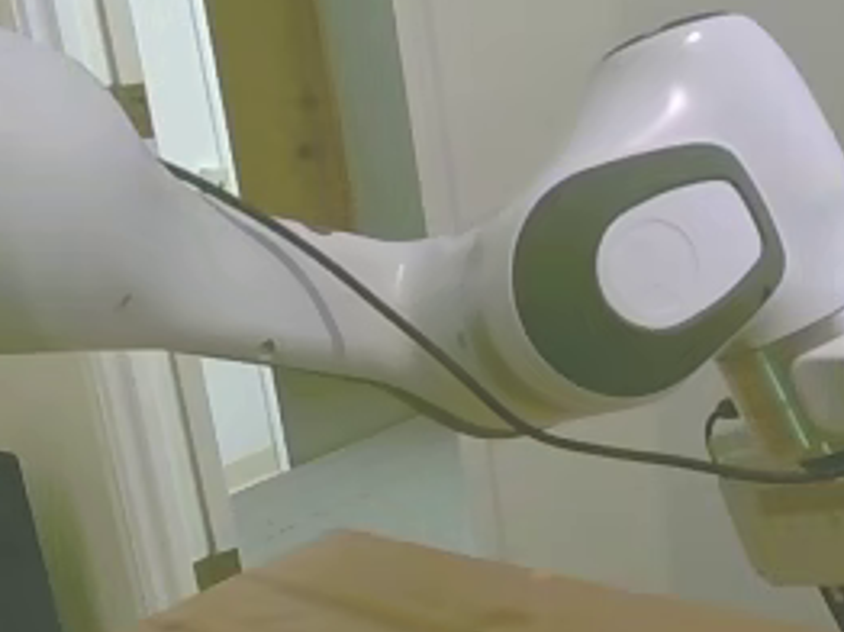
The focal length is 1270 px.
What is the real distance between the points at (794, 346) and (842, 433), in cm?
4.5
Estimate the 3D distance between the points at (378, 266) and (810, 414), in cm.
19.2
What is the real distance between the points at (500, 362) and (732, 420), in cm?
17.2
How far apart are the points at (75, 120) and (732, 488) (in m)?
0.35
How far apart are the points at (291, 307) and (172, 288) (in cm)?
5.8
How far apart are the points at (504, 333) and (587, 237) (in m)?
0.05
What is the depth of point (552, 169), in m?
0.47
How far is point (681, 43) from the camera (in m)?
0.49
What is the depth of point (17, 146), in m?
0.37
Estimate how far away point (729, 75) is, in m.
0.49
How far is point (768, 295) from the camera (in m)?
0.48
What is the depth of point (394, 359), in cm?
54.7
